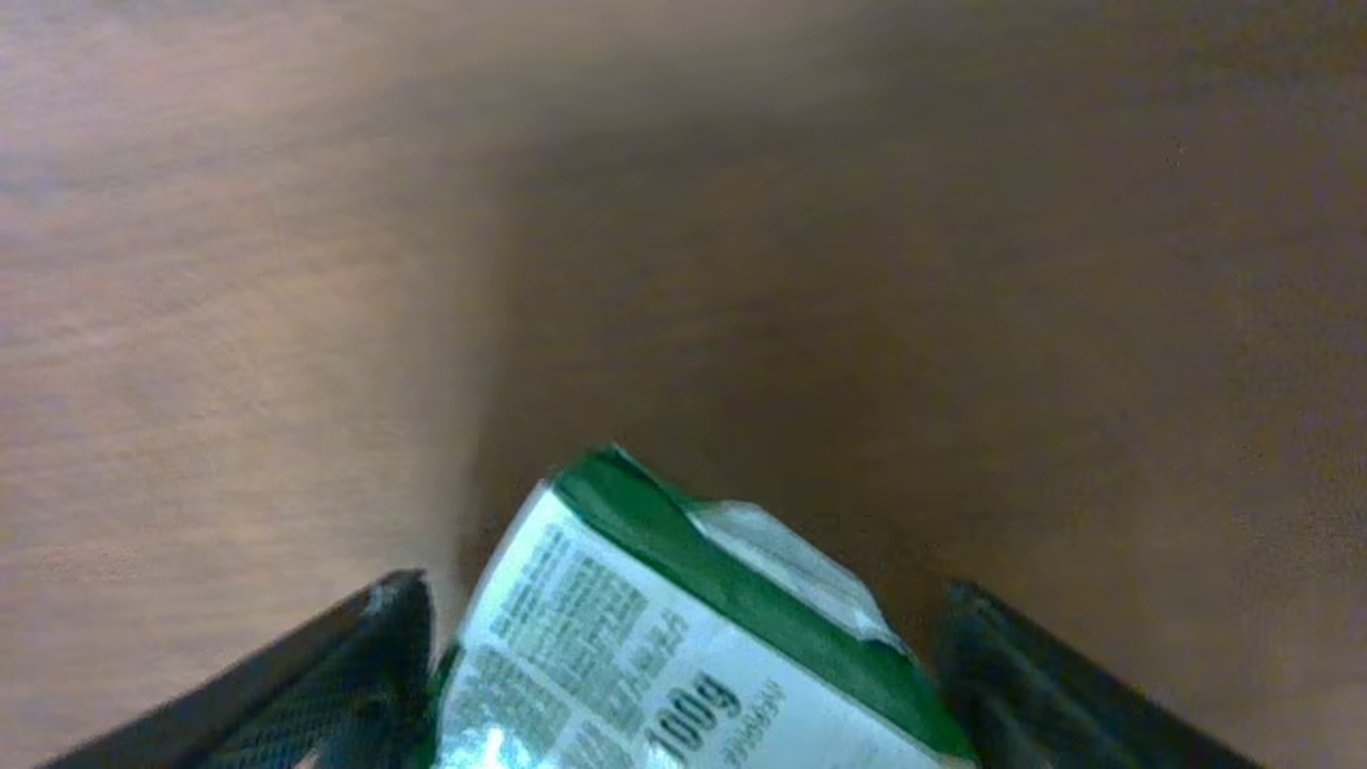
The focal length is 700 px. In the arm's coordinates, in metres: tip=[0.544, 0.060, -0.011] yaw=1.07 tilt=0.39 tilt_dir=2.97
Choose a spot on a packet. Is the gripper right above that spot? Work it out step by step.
Packet: pixel (684, 629)
Where the gripper would land: (675, 635)
Gap right in the image ≈ 0.005 m
Gap up in the image ≈ 0.010 m
Image right, in the arm's axes = (cos(yaw), sin(yaw)) = (cos(1.07), sin(1.07)) = (0.480, 0.877)
Image up, in the arm's axes = (-sin(yaw), cos(yaw)) = (-0.877, 0.480)
Move = gap right × image right + gap up × image up = 0.005 × (0.480, 0.877) + 0.010 × (-0.877, 0.480) = (-0.006, 0.009) m
New position = tip + move = (0.544, 0.060) + (-0.006, 0.009) = (0.538, 0.069) m
Distance to move = √((-0.006)² + 0.009²) = 0.011 m
Lined up (within 0.02 m)? 0.011 < 0.02, so yes
